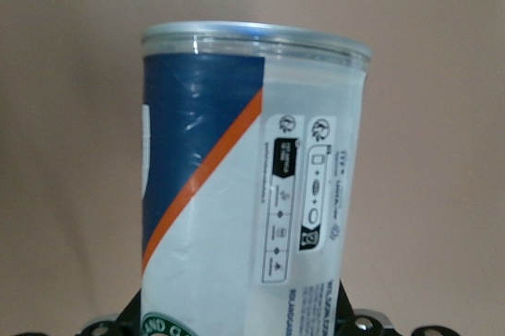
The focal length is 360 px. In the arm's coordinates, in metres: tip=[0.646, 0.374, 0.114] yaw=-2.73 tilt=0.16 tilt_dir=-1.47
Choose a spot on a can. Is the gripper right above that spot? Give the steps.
Can: at (252, 104)
Where the gripper would land: (244, 288)
Gap right in the image: about 0.003 m
Gap up in the image: about 0.070 m
Image right, in the arm's axes = (cos(yaw), sin(yaw)) = (cos(-2.73), sin(-2.73)) = (-0.916, -0.400)
Image up, in the arm's axes = (-sin(yaw), cos(yaw)) = (0.400, -0.916)
Move = gap right * image right + gap up * image up = 0.003 * (-0.916, -0.400) + 0.070 * (0.400, -0.916) = (0.025, -0.065) m
New position = tip + move = (0.646, 0.374) + (0.025, -0.065) = (0.671, 0.309) m
Length of the move = sqrt(0.025^2 + (-0.065)^2) = 0.070 m
Lined up (within 0.02 m)? 0.070 >= 0.02, so no
